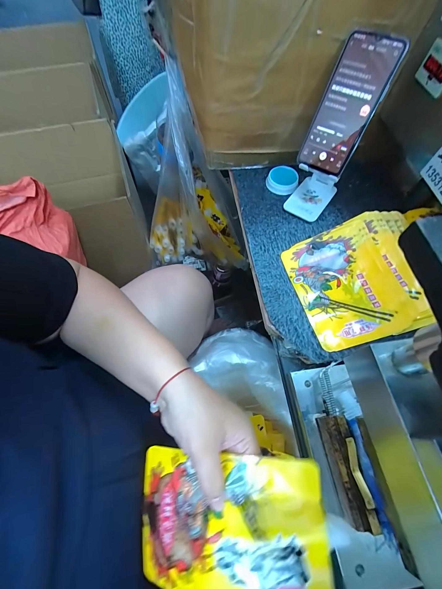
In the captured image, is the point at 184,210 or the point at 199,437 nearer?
the point at 199,437

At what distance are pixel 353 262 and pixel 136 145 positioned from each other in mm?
936

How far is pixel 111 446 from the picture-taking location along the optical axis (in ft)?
1.00

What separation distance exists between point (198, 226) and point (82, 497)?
0.68 m

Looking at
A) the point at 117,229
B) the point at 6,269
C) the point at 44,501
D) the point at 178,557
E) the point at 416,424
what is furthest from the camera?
the point at 117,229

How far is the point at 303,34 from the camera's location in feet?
1.05

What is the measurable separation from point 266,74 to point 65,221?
42.7cm

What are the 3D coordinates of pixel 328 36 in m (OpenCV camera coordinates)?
(0.144, -0.346, 0.334)

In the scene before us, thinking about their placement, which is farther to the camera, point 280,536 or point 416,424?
point 280,536

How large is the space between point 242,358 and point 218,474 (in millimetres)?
255

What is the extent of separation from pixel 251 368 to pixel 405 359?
0.33 m

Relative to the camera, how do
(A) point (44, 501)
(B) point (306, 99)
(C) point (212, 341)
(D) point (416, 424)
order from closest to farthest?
(D) point (416, 424) → (A) point (44, 501) → (B) point (306, 99) → (C) point (212, 341)

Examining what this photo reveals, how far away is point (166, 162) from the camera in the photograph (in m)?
0.64

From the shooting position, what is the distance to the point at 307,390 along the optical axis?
0.33 meters

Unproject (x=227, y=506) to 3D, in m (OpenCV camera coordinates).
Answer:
(0.006, 0.201, 0.237)

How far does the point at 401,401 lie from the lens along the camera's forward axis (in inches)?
6.56

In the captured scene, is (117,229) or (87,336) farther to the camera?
(117,229)

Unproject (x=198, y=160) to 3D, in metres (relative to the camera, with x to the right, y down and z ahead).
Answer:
(-0.067, -0.395, 0.736)

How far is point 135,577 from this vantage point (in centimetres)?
27.0

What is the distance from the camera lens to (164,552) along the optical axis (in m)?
0.24

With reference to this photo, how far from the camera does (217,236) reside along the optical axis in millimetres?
787

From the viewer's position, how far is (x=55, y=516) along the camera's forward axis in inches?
8.60

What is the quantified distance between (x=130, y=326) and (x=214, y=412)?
5.55 inches
